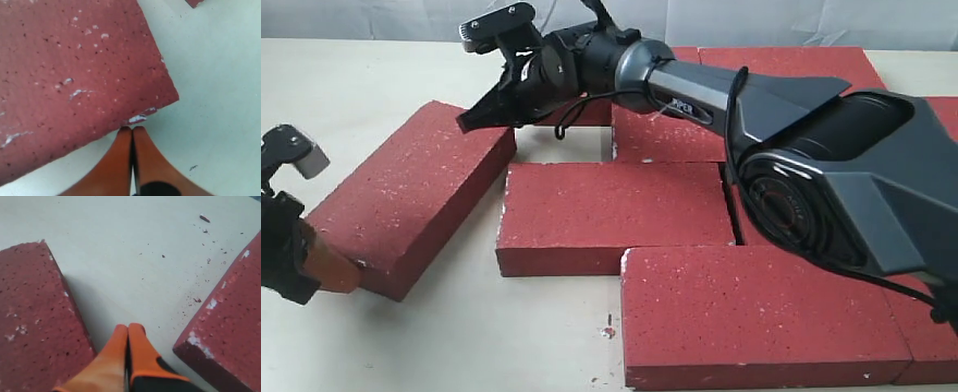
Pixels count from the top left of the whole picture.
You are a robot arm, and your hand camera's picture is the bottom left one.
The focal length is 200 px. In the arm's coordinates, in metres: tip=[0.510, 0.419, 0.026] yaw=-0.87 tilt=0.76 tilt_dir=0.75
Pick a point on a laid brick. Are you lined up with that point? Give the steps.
Laid brick: pixel (228, 326)
Spot straight below the gripper: (130, 347)
Offset right in the image ≈ 0.058 m
Offset up in the image ≈ 0.007 m
Image right, in the arm's axes = (cos(yaw), sin(yaw)) = (cos(-0.87), sin(-0.87)) = (0.645, -0.764)
Image up, in the arm's axes = (-sin(yaw), cos(yaw)) = (0.764, 0.645)
Move = offset right × image right + offset up × image up = 0.058 × (0.645, -0.764) + 0.007 × (0.764, 0.645) = (0.043, -0.040) m
Target = tip + move = (0.510, 0.419) + (0.043, -0.040) = (0.553, 0.379) m
Length of the move = √(0.043² + (-0.040)²) = 0.059 m
Lined up (within 0.02 m)? 0.059 ≥ 0.02, so no
